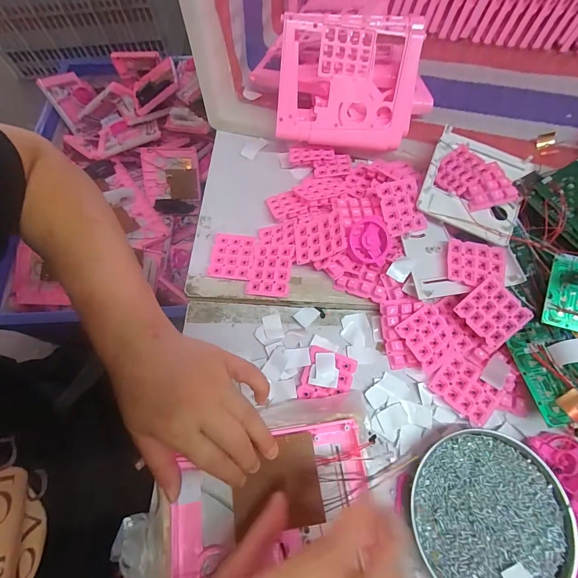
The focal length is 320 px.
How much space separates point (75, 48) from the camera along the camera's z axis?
1.46 meters

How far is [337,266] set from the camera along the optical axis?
0.36m

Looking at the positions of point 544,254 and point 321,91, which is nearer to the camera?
point 544,254

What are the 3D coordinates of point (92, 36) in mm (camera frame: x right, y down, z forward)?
(-872, -1125, 1442)

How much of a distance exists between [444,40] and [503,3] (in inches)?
3.38

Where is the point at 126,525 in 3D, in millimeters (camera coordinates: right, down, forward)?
(-137, 199, 272)

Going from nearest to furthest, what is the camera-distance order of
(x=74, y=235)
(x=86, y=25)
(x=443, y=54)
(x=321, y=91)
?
(x=74, y=235)
(x=321, y=91)
(x=443, y=54)
(x=86, y=25)

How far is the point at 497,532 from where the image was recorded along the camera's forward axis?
281 mm

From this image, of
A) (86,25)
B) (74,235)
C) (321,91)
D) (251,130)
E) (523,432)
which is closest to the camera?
(74,235)

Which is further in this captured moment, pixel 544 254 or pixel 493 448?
pixel 544 254

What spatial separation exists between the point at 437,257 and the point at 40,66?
2.05 meters

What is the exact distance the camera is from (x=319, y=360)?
34.3 cm

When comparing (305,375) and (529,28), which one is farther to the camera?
(529,28)

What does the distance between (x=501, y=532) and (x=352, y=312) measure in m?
0.23

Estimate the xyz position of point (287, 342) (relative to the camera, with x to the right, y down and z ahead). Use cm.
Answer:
(-0.2, 5.9, 35.7)

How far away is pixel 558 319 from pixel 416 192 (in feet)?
0.63

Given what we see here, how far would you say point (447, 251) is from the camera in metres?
0.35

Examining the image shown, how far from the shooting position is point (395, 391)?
0.34 meters

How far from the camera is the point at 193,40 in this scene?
15.97 inches

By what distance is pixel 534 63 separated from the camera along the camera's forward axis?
538mm

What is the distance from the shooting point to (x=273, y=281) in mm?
359

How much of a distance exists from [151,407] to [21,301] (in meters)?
0.70

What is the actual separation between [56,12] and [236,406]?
1925 mm
